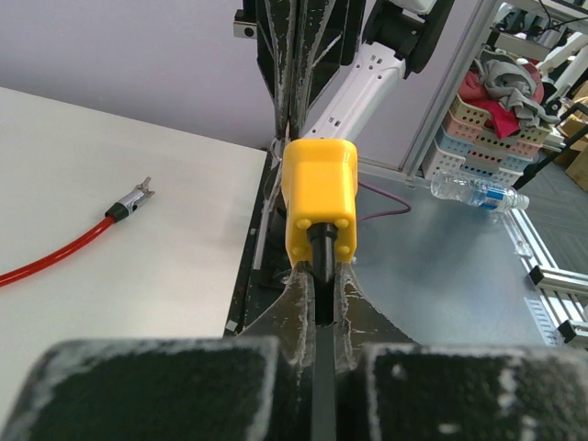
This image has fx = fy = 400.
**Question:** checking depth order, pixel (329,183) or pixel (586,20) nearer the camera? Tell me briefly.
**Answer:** Pixel (329,183), it seems.

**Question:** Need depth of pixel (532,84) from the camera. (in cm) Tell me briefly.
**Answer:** Somewhere near 74.1 cm.

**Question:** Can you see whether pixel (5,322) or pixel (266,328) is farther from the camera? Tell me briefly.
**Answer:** It's pixel (5,322).

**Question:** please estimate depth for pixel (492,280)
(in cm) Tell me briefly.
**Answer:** Roughly 65.9 cm.

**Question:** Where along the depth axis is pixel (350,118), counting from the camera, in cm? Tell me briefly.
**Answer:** The camera is 50.5 cm from pixel (350,118).

